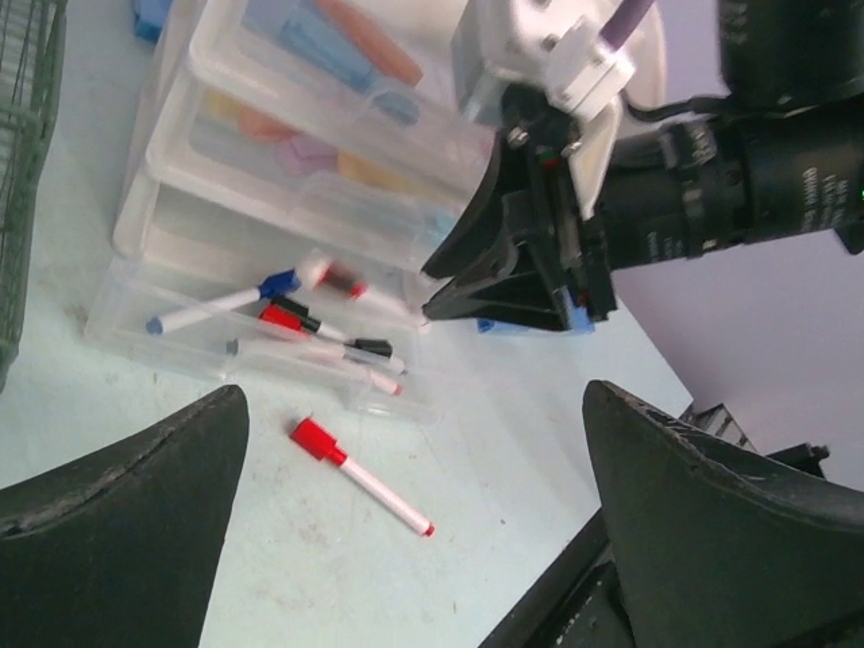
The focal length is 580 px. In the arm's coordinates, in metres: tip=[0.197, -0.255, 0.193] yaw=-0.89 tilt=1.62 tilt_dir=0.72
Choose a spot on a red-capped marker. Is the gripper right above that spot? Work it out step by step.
Red-capped marker: pixel (311, 438)
Where the gripper would land: (176, 593)
Error right in the picture ≈ 0.049 m
Error up in the picture ≈ 0.093 m
Picture right, in the arm's axes = (cos(yaw), sin(yaw)) = (cos(-0.89), sin(-0.89)) = (0.629, -0.777)
Picture up, in the arm's axes = (-sin(yaw), cos(yaw)) = (0.777, 0.629)
Move = error right × picture right + error up × picture up = 0.049 × (0.629, -0.777) + 0.093 × (0.777, 0.629) = (0.103, 0.020) m
New position = tip + move = (0.197, -0.255) + (0.103, 0.020) = (0.300, -0.235) m
Distance to move = √(0.103² + 0.020²) = 0.105 m
Lined up (within 0.02 m)? 0.105 ≥ 0.02, so no
